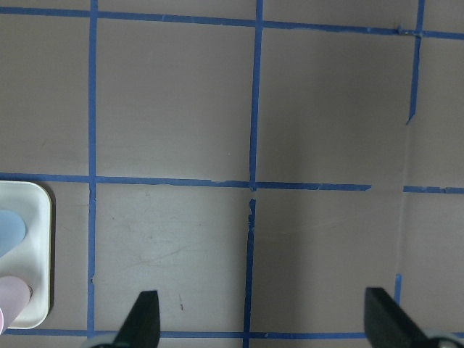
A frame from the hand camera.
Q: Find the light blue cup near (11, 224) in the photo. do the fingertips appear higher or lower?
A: lower
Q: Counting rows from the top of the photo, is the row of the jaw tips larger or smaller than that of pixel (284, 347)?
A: smaller
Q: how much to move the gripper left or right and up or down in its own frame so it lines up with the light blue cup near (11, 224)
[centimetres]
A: 32.3 centimetres to the left, 4.5 centimetres down
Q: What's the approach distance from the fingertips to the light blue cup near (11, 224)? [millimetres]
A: 299 millimetres
